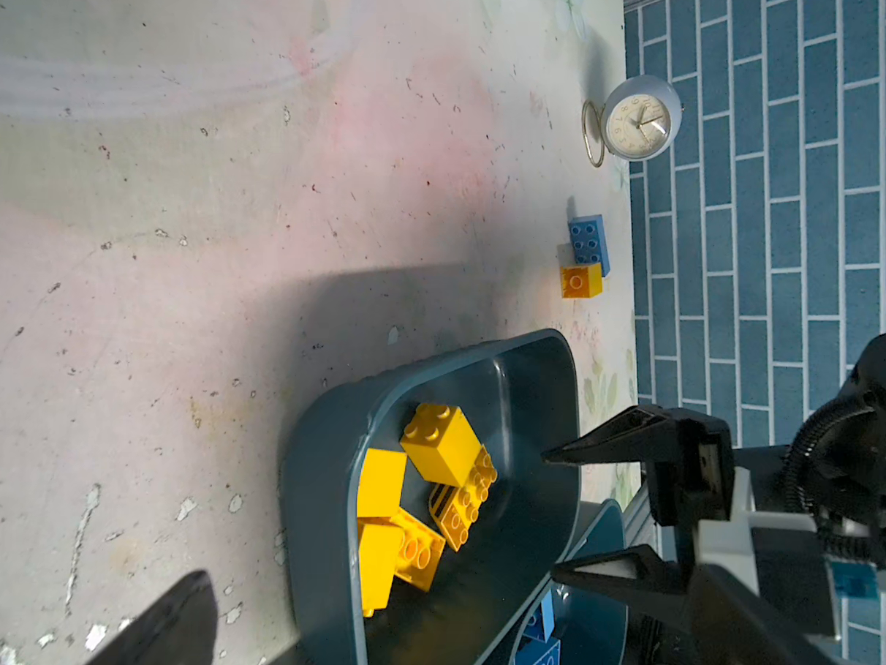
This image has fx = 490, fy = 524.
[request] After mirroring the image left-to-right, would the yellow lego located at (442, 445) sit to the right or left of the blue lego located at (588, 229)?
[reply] Right.
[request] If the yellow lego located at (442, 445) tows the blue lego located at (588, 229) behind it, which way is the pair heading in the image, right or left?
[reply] Left.
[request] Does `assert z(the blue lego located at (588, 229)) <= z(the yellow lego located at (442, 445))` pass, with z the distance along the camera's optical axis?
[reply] No.
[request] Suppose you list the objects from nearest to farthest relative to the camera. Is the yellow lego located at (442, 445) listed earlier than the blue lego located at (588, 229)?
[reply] Yes.
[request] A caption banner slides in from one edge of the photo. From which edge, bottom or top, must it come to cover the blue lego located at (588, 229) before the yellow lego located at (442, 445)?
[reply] Top.
